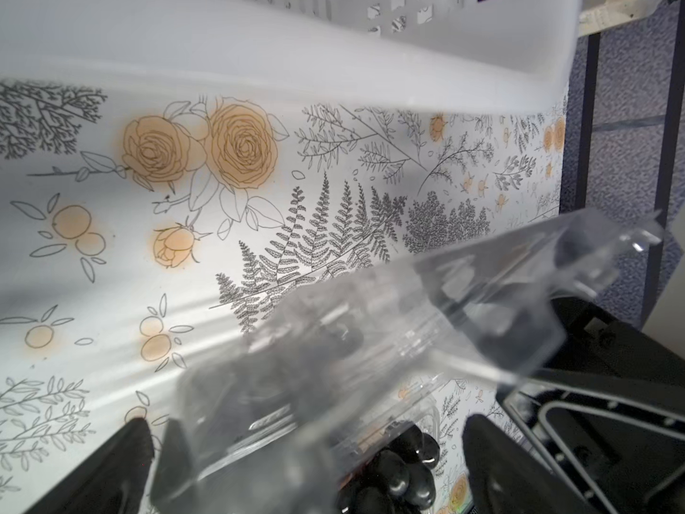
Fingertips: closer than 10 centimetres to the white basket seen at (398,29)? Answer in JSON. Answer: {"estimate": false}
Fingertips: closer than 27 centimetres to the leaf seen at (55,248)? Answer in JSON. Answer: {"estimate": true}
